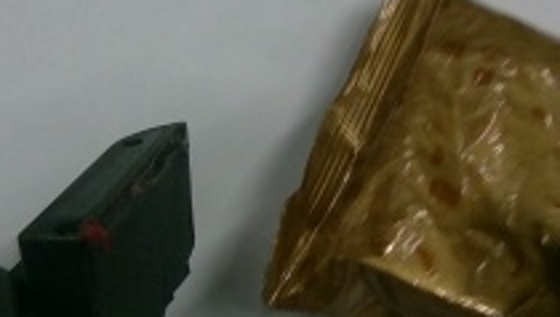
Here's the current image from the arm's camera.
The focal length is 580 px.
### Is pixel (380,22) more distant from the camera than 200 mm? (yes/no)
no

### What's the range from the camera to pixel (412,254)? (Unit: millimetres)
I'd estimate 98 mm.

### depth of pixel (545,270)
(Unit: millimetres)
Depth: 86 mm.

